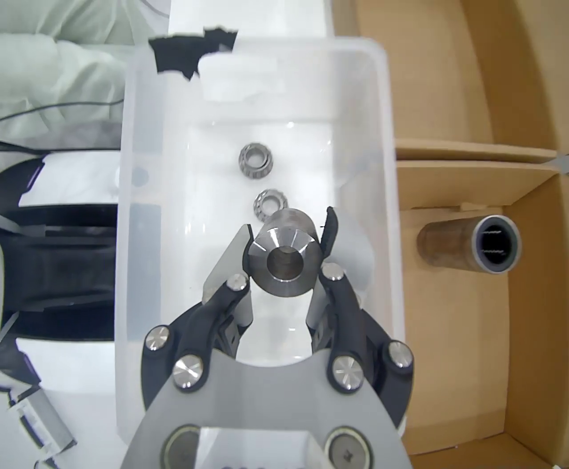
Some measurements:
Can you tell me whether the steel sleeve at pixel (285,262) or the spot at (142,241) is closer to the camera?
The steel sleeve at pixel (285,262)
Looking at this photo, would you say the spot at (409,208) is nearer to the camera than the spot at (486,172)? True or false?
False
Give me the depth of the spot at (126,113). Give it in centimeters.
15.0 centimetres
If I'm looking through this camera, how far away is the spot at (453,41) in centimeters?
25.6 centimetres
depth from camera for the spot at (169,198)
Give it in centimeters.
24.0 centimetres
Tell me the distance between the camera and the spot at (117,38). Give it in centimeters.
47.5 centimetres
